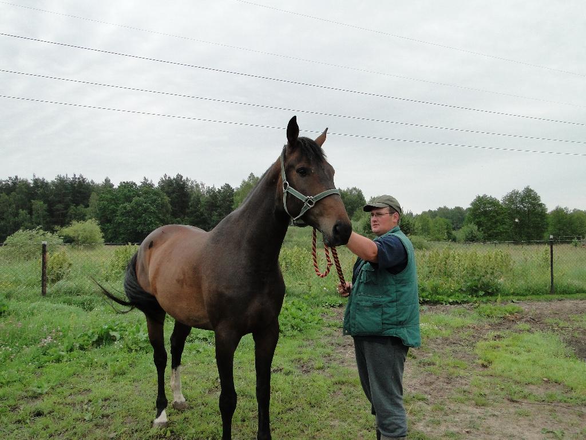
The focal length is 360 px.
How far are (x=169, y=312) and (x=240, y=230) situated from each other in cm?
134

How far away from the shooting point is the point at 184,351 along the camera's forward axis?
5.39 metres

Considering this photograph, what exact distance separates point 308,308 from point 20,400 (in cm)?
523

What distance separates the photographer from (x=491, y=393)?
4043mm

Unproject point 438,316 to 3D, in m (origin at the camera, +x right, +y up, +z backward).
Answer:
(3.06, -2.03, -7.52)

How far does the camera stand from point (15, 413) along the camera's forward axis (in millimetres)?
3631

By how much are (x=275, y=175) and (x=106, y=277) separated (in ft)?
31.4

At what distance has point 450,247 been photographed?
532 inches

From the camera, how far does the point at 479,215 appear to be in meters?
49.0

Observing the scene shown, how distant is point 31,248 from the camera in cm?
1146

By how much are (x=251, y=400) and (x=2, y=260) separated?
33.5 ft

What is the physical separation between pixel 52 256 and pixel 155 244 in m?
7.76

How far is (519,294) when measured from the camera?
1021 cm

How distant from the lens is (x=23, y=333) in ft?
18.4

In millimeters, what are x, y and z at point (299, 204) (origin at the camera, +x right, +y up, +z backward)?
(37, 93, -2188)

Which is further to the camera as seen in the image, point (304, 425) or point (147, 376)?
point (147, 376)

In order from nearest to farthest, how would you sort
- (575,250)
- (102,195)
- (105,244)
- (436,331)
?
(436,331) < (105,244) < (575,250) < (102,195)

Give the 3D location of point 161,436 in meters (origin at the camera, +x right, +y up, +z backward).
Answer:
(-1.22, -2.00, -3.30)

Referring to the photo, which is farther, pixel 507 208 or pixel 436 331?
pixel 507 208

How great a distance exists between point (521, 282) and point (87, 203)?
51.9m

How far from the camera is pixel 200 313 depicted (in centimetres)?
291

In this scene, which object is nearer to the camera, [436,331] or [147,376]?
[147,376]

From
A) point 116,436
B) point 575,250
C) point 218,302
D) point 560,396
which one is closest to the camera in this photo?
point 218,302
